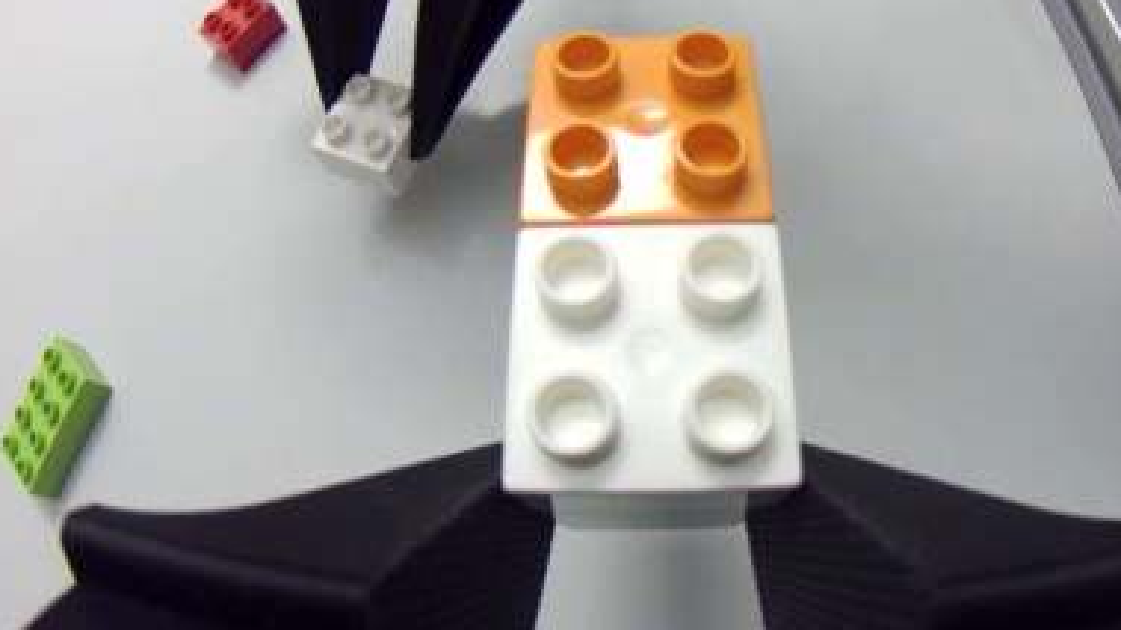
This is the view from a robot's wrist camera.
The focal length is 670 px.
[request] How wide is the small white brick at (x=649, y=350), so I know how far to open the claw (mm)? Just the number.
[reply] 30
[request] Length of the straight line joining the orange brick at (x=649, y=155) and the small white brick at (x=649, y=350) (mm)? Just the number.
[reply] 27
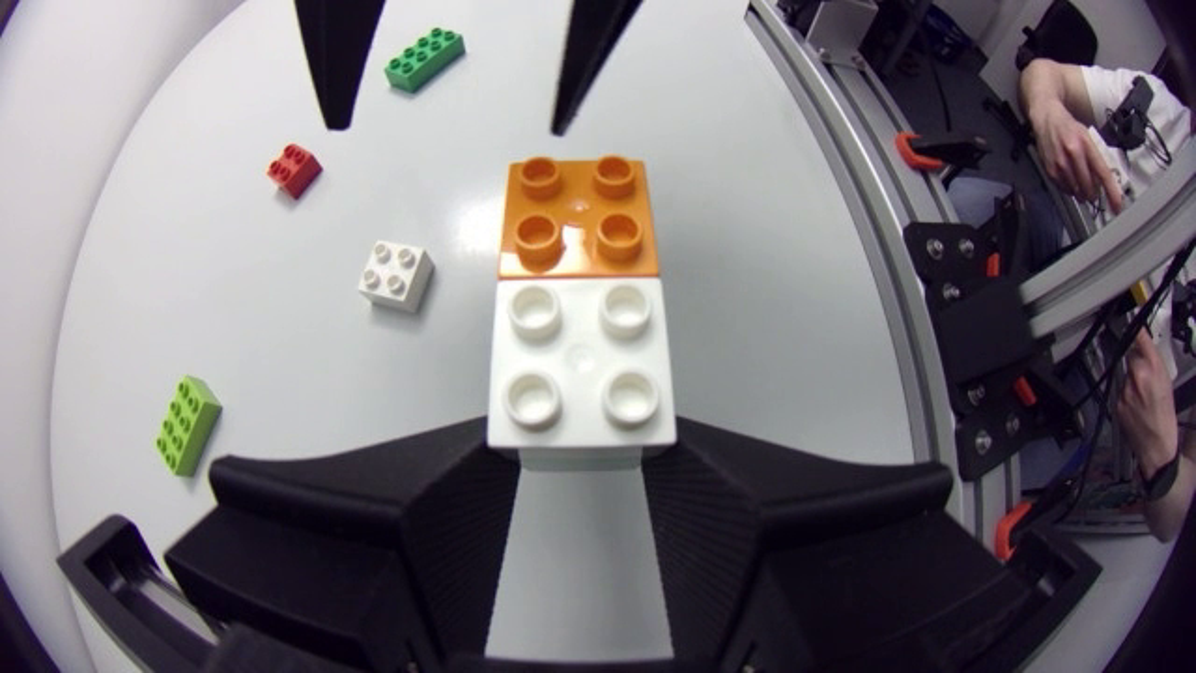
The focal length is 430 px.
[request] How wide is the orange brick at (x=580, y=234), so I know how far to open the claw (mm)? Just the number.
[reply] 30
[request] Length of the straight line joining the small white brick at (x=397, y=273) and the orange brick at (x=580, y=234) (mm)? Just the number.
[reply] 156
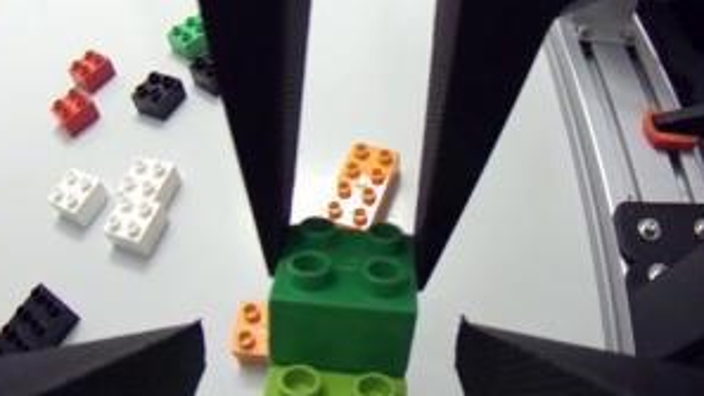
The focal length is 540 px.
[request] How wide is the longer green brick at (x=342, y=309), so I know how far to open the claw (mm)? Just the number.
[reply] 30
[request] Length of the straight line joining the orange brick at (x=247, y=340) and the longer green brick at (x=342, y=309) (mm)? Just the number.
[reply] 186
